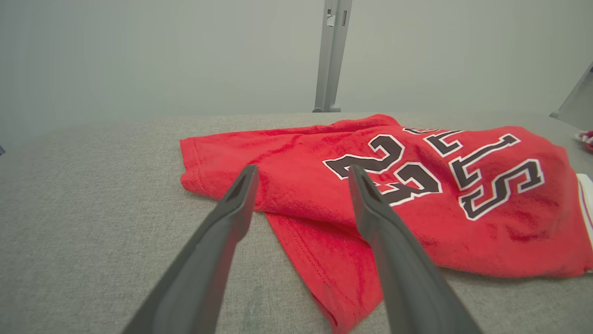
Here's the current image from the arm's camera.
Measured from the camera, the jersey at (393, 186) is 205 millimetres away.
The camera is separated from pixel (233, 89) by 634 millimetres.
From the lens, pixel (285, 193) is about 197 millimetres away.
Seen from the camera, pixel (258, 90) lies at a depth of 647 millimetres.
In camera coordinates, pixel (82, 136) has a depth of 309 millimetres.
From the lens, pixel (84, 78) is about 556 millimetres away.
